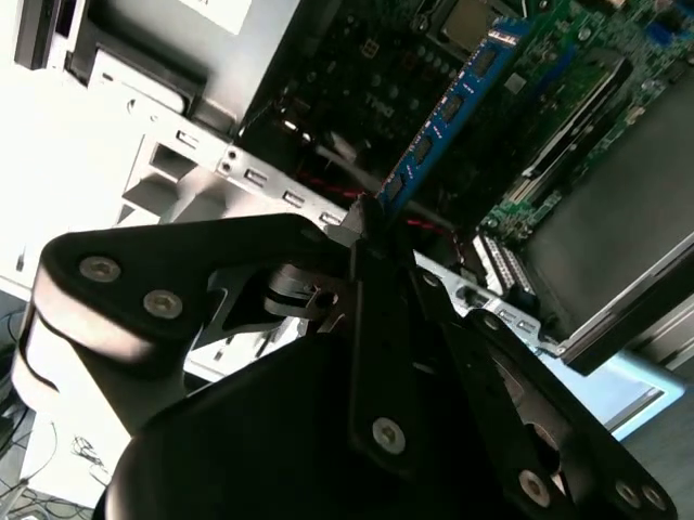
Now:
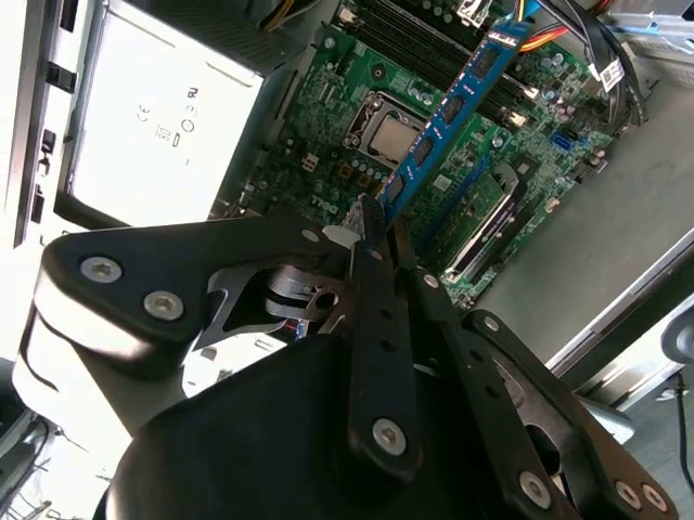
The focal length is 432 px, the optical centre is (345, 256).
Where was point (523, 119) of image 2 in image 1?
[621, 1]
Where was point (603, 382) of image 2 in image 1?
[652, 338]
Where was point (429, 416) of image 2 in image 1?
on the gripper
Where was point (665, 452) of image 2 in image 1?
[657, 448]
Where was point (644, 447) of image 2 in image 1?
[637, 443]
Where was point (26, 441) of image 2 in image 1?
[5, 415]
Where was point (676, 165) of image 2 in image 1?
out of view
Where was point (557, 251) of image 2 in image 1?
[644, 162]
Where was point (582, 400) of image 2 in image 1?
[632, 354]
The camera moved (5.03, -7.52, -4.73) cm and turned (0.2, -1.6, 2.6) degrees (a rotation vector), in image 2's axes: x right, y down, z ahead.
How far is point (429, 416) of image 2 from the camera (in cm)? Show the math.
Match in image 1: it moves with the camera, so can't triangulate
Depth ≈ 8.4 cm
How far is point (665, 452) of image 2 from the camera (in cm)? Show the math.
Match in image 1: (657, 448)
Lens distortion: small
With the camera's turn undone = (657, 448) rotated by (-0.2, 1.6, -2.6) degrees = (685, 439)
Disparity in x = 685 - 665 = 20 px
Pixels from centre = 685 - 345 = 340 px
Depth = (focal length × move right - pixels from centre × move ahead) / disparity = (432 × 5.03 - 340 × (-4.73)) / 20 = (2172.96 - (-1608.2)) / 20 = 3781.16 / 20 = 189.1 cm
